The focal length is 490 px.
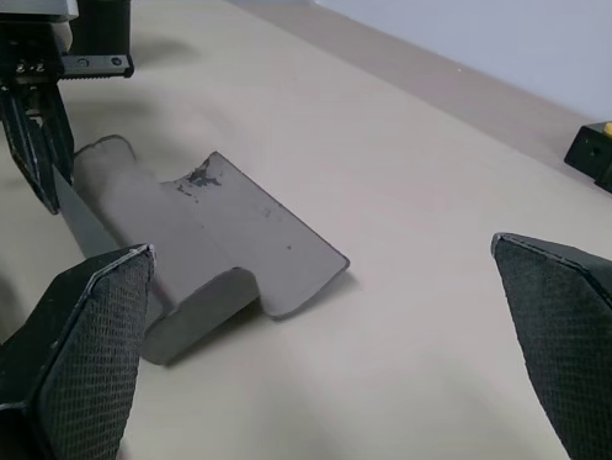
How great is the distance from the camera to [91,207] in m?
0.279

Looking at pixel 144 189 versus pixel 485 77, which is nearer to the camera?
pixel 144 189

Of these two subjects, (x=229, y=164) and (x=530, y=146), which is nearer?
(x=229, y=164)

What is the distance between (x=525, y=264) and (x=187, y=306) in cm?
15.1

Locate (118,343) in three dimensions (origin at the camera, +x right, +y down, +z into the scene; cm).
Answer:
(-3.1, 1.9, 7.8)

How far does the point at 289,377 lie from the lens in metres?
0.222

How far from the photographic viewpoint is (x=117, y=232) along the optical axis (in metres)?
0.259

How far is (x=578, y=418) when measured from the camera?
0.076m

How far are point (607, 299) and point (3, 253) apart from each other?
0.277 m

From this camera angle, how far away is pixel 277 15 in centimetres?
83.3

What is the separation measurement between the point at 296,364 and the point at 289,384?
0.038 ft

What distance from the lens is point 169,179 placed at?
0.342m

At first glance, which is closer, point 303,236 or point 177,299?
point 177,299

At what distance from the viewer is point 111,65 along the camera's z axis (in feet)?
1.033

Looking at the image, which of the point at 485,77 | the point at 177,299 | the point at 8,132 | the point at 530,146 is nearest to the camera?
the point at 177,299

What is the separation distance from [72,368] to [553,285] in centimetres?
7.5

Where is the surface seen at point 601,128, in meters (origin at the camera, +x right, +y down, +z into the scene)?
(0.271, -0.093, 0.462)

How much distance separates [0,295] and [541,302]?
0.805 ft

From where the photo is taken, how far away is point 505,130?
53.5 cm

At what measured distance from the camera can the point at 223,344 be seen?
231 mm

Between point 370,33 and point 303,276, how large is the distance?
654mm

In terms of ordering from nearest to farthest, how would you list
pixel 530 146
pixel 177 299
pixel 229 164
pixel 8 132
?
pixel 177 299 < pixel 8 132 < pixel 229 164 < pixel 530 146

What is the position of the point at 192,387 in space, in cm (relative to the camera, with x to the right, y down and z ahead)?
(-4.9, 6.9, 20.9)
